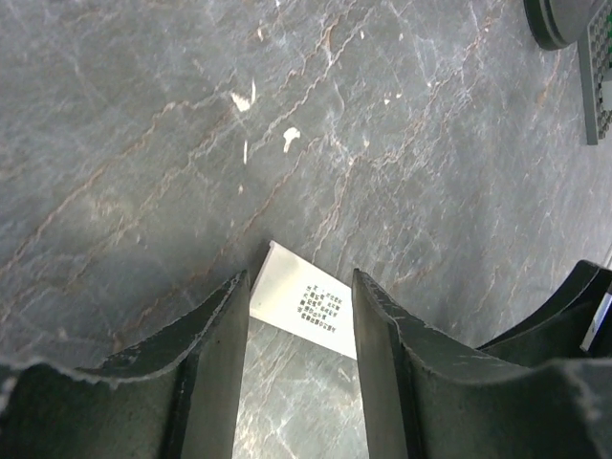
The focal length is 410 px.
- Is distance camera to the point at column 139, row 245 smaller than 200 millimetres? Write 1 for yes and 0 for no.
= 1
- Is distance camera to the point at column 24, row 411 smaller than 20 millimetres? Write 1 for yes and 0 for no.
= 0
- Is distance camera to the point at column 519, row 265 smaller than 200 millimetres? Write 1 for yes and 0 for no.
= 0
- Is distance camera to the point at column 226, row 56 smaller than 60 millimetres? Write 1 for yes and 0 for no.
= 0
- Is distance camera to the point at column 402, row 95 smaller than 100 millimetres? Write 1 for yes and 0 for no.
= 0
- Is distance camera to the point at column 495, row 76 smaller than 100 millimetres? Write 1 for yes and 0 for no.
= 0
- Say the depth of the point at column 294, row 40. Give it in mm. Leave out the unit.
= 159
